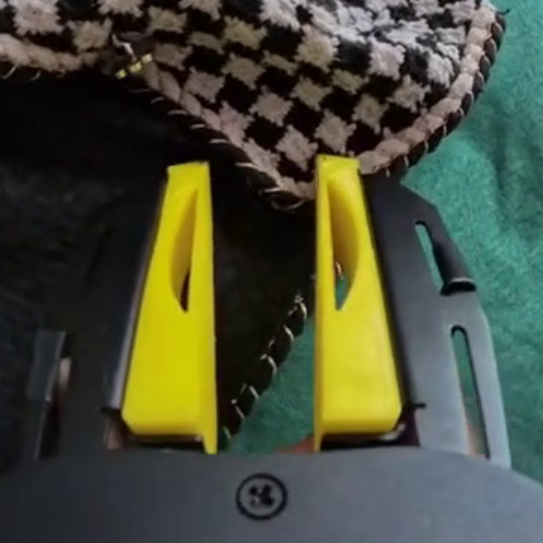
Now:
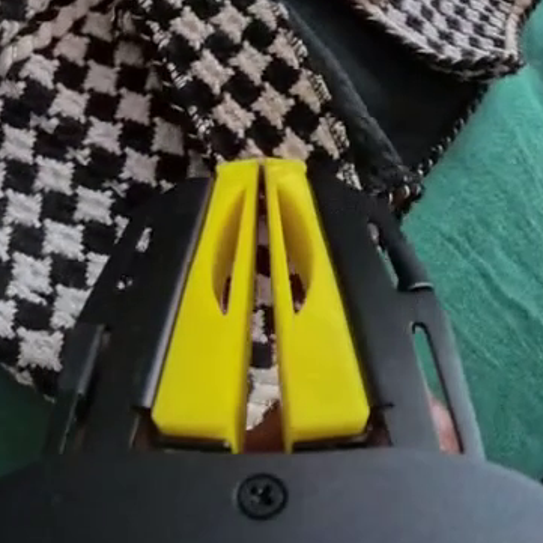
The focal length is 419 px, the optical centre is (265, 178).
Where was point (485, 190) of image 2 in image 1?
hidden
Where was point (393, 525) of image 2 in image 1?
on the gripper
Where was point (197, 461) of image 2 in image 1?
on the gripper
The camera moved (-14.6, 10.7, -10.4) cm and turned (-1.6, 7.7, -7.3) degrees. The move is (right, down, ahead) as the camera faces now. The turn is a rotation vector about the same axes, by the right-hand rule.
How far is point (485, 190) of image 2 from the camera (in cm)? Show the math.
In image 1: hidden, so can't triangulate
Depth ~ 25.8 cm
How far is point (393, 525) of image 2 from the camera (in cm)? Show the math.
In image 1: it moves with the camera, so can't triangulate
Depth ~ 4.0 cm
